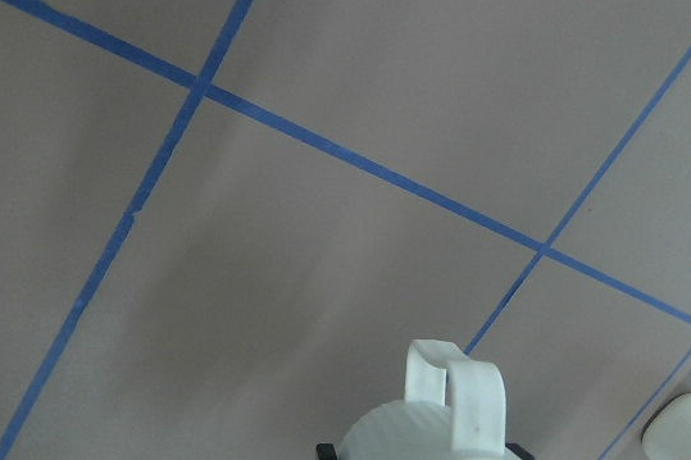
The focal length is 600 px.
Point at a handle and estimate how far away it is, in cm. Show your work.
Pixel: (437, 361)
Edges: (453, 450), (457, 346)
Apparent span = √((457 − 453)² + (450 − 346)²) = 104 px
Real span ≈ 4.1 cm
Distance = focal length × real span / apparent span = 600 × 4.1 / 104 = 23.7 cm
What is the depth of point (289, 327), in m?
0.522
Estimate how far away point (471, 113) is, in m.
0.490
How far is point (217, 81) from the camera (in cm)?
39.7
